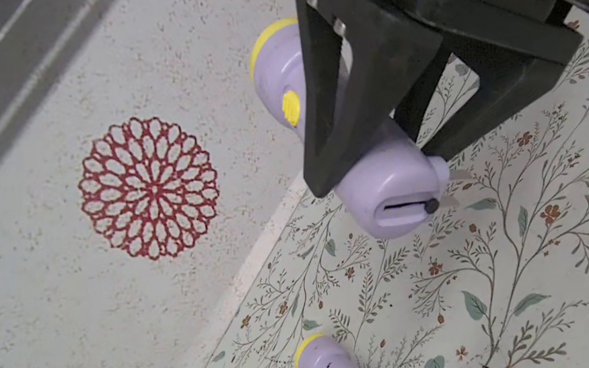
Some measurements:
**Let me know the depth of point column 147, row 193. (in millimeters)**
606 mm.

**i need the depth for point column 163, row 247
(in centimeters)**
61.5 cm.

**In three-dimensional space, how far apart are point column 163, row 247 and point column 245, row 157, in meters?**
0.158 m.

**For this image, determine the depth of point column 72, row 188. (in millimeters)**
570 mm.

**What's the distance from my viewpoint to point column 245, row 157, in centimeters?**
66.0 cm.

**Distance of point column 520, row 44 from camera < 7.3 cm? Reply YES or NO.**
NO.

